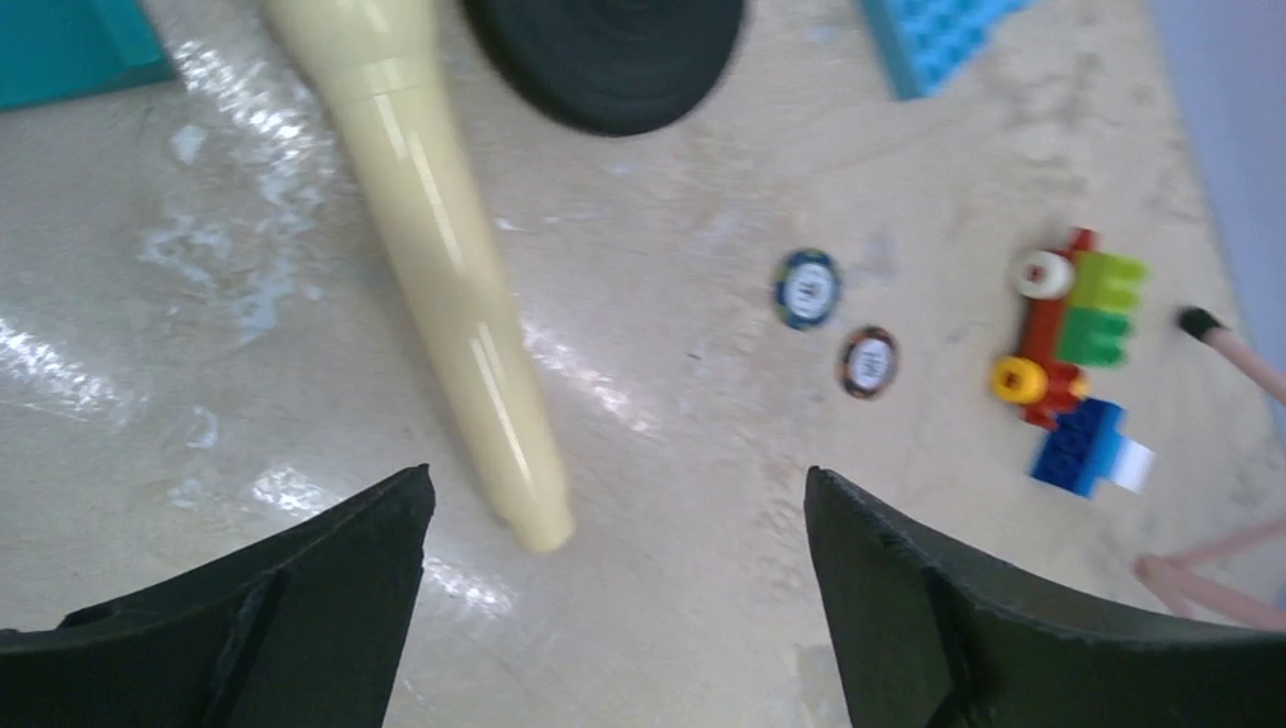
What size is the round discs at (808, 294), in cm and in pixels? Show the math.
Actual span ≈ 3.9 cm
Endpoints: (808, 249), (808, 329)
Apparent span = 329 - 249 = 80 px
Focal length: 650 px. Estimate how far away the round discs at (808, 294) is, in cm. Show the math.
Distance from the camera = focal length · actual span / apparent span = 650 · 3.9 / 80 = 31.7 cm
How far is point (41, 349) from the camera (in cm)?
19.1
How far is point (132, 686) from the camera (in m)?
0.060
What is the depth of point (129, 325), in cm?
19.9
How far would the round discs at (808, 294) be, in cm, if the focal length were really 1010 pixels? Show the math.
Distance from the camera = focal length · actual span / apparent span = 1010 · 3.9 / 80 = 49.2 cm
